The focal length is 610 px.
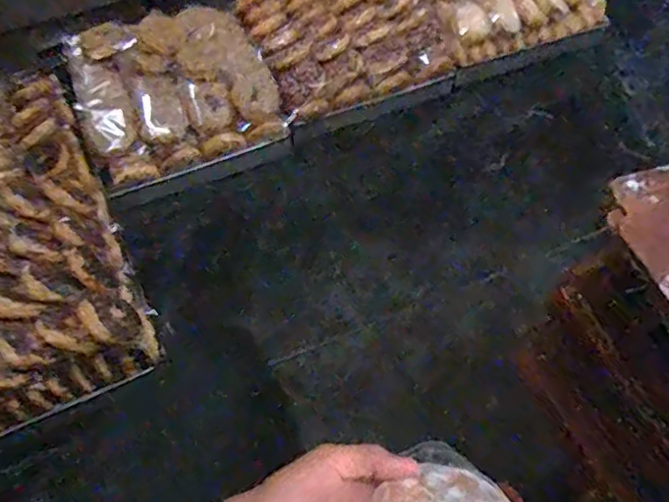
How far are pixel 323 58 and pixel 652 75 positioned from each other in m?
0.878

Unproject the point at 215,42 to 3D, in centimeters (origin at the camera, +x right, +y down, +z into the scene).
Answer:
(-26.3, -45.8, 132.1)

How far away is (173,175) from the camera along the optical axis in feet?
4.072

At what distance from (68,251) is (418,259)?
2.178 feet

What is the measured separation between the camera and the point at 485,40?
4.625ft

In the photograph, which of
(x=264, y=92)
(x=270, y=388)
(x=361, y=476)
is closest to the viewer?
(x=361, y=476)

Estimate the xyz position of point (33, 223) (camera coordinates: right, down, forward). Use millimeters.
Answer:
(-524, -48, 1026)

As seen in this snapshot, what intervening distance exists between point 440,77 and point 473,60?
0.096 meters

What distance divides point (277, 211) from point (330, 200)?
11.3cm

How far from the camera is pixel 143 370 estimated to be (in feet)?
3.285

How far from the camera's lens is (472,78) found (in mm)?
1442

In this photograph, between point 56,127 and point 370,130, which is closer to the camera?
point 56,127

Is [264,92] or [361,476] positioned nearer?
[361,476]

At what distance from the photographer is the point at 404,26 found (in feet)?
4.481

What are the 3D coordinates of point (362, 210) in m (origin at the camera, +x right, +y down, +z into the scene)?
(0.053, -0.082, 1.247)

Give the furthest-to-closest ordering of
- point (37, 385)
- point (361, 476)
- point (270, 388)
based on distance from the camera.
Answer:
1. point (270, 388)
2. point (37, 385)
3. point (361, 476)

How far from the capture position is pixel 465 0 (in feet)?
4.602

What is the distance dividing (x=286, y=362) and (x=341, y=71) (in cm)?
60.9

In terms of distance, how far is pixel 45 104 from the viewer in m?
1.269

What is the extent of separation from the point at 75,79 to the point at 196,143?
32.1cm

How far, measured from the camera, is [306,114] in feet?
4.187

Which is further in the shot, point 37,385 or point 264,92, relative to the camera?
point 264,92

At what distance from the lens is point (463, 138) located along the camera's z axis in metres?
1.403
